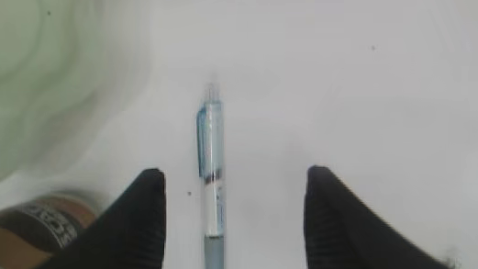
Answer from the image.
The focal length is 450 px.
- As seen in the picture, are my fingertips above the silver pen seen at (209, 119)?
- No.
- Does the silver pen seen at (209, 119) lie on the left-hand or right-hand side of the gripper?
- Should be left.
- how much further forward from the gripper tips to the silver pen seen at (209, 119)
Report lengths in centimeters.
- 15.2 cm in the pointing direction.
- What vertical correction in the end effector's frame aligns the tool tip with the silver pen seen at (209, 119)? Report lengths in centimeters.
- Go 5.0 cm down.
